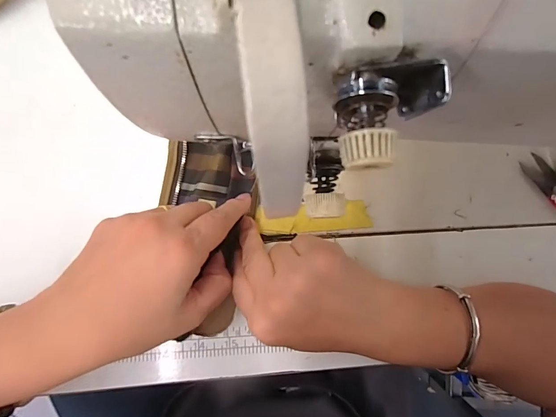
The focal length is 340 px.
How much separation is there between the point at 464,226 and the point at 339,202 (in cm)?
18.6

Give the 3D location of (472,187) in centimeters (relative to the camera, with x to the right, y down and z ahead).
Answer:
(17.4, -1.9, 29.5)

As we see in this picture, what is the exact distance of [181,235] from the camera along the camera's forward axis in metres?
0.219

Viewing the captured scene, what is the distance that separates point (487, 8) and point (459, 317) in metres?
0.207

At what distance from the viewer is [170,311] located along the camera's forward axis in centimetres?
21.1

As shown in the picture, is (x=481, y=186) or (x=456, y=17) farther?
(x=481, y=186)

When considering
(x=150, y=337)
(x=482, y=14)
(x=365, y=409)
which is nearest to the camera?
(x=482, y=14)

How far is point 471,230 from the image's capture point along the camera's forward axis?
0.972 ft

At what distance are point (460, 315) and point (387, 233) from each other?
0.091 m

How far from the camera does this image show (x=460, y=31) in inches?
3.26

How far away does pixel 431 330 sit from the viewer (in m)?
0.228

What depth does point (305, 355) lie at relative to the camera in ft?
0.958

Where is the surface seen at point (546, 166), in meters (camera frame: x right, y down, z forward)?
(0.243, -0.038, 0.293)

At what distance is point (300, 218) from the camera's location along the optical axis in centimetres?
29.4

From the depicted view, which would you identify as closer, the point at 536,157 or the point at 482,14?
the point at 482,14

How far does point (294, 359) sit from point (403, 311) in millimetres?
110

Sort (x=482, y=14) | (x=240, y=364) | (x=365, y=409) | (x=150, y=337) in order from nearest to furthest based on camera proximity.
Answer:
(x=482, y=14) < (x=150, y=337) < (x=240, y=364) < (x=365, y=409)

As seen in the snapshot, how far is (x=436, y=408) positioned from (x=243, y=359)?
90.2 cm

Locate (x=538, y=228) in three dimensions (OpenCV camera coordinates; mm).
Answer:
(236, 19, 295)

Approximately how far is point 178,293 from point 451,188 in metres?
0.239

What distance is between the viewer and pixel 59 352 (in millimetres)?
200

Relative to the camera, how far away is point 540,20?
0.082 m

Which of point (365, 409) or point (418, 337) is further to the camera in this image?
point (365, 409)
